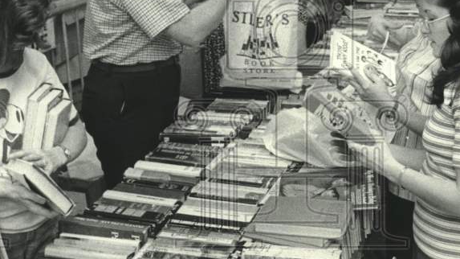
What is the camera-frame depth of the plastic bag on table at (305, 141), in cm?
242.6
